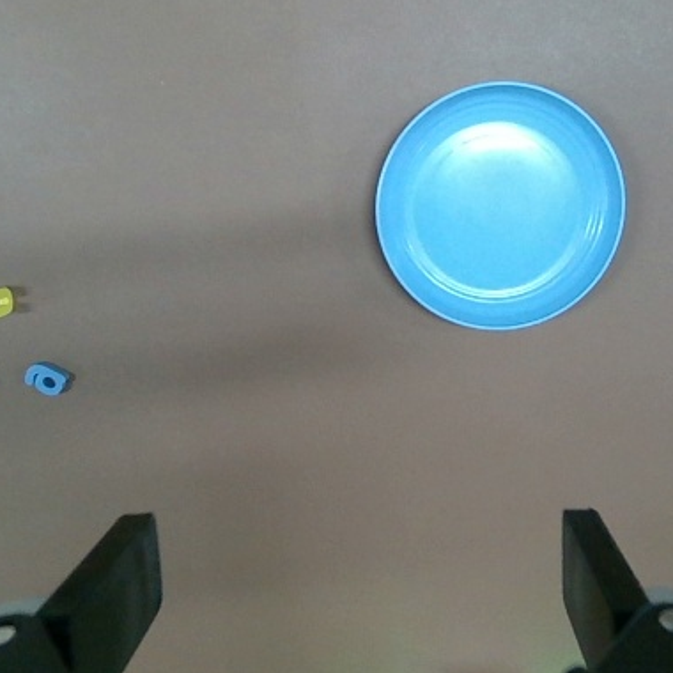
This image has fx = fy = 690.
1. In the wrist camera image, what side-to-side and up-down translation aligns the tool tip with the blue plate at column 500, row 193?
9.0 centimetres right, 7.7 centimetres up
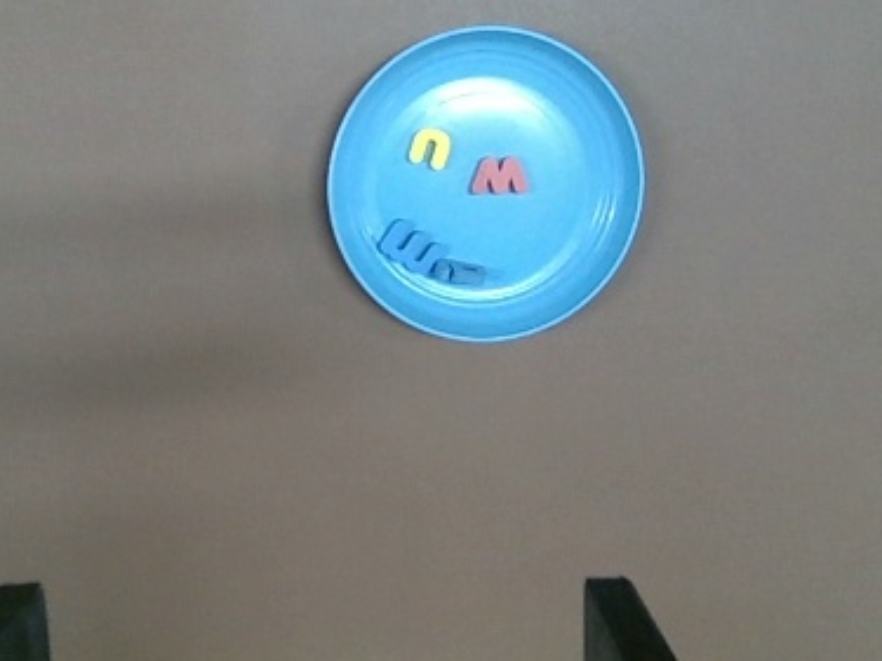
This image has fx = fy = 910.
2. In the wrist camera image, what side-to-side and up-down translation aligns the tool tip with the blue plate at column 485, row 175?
8.3 centimetres right, 6.6 centimetres up
